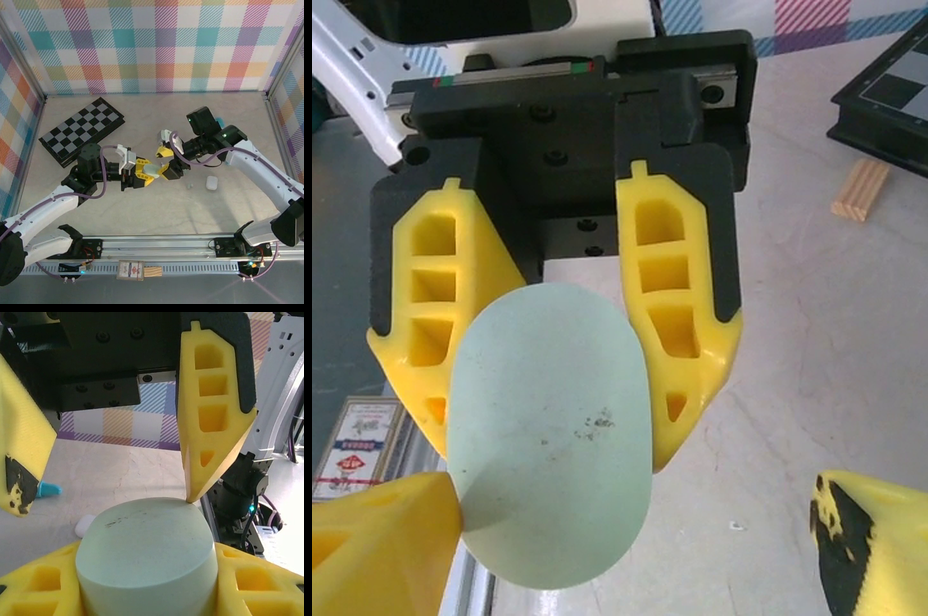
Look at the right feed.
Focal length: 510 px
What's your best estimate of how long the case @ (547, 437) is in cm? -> 5.8
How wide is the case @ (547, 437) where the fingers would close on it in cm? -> 3.9
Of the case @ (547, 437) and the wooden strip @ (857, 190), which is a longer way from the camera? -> wooden strip
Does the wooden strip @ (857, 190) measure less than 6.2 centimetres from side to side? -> Yes.
